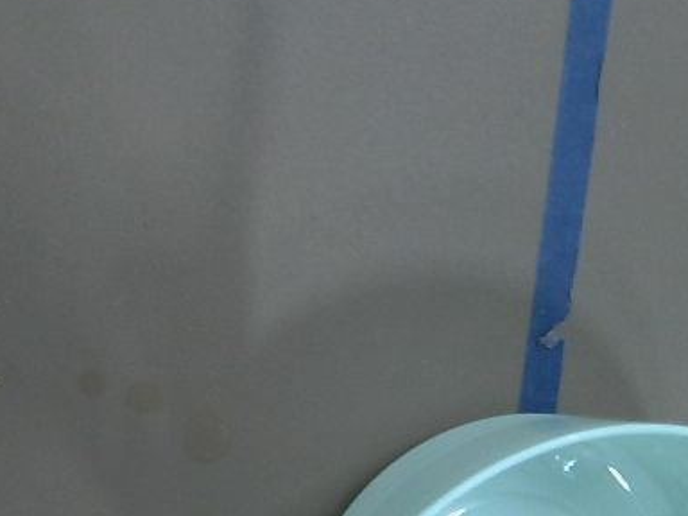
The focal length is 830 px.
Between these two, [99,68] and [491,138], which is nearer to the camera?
[99,68]

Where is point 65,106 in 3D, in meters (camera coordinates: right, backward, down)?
(-0.054, -0.161, -0.030)

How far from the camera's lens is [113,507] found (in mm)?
172

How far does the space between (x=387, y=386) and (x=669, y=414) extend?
0.071 m

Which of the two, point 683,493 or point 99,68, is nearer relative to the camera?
point 99,68

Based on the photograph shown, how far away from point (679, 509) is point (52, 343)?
143mm

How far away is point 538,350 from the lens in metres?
0.193

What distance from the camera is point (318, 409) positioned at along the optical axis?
181 millimetres

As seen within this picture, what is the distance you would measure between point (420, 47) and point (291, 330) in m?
0.065

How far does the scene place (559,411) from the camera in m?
0.196

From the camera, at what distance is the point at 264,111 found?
171 millimetres

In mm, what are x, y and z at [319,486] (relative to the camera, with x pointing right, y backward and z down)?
(-5, -183, 51)

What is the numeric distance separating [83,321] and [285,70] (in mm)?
66

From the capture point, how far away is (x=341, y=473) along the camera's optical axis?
7.25 inches

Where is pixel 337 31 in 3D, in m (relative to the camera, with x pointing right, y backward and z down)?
(-0.001, -0.173, -0.046)

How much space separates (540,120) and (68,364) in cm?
11.3

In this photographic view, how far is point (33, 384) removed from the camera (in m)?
0.165

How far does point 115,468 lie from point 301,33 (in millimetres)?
98

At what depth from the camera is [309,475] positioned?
0.182 m

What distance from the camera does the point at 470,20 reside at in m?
0.180
